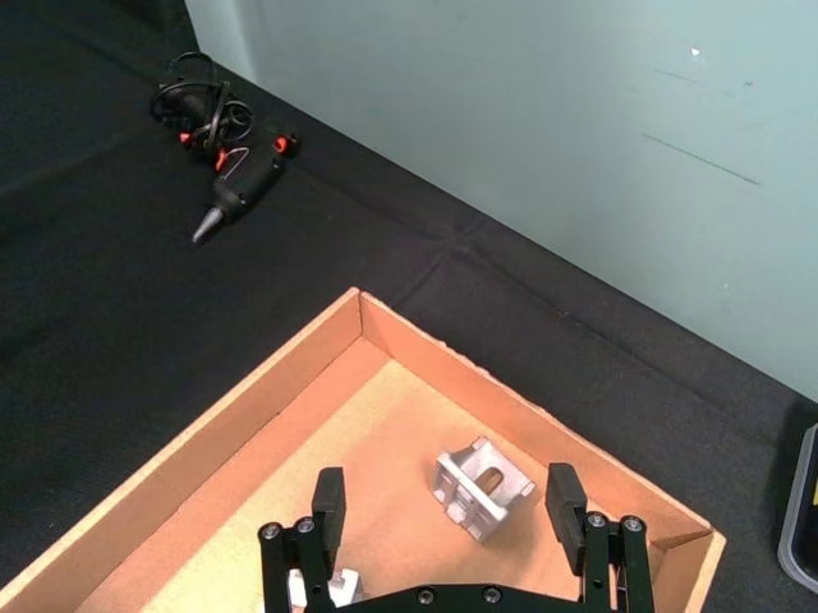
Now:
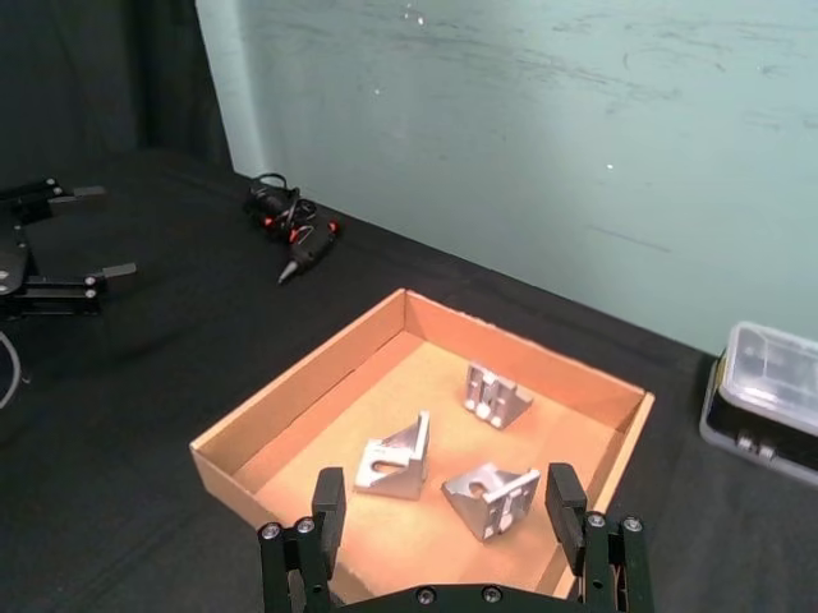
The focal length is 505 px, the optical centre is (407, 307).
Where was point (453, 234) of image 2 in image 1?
[466, 123]
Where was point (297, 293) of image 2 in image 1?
[219, 258]
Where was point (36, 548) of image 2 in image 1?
out of view
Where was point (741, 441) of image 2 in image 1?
out of view
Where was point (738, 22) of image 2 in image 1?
out of view
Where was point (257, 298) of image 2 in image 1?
[161, 265]
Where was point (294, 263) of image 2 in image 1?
[217, 212]
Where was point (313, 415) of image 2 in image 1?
[209, 498]
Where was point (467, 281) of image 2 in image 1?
[465, 246]
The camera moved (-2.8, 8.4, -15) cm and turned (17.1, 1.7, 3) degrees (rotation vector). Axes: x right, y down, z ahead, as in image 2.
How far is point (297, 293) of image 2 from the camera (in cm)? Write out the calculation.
Same point in image 1: (219, 258)
Lens distortion: small
With the camera's turn undone = (219, 258) rotated by (-17.1, -1.7, -3) degrees = (200, 421)
Parallax in y = 421 - 293 = 128 px
Pixels from centre = 421 - 307 = 114 px
Depth = (focal length · move down - pixels from centre · move ahead) / parallax = (505 · 8.4 - 114 · (-15)) / 128 = (4242 - (-1710)) / 128 = 5952 / 128 = 46.5 cm
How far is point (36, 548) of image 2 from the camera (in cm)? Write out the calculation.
Same point in image 1: out of view, so can't triangulate
Depth ≈ 26.4 cm
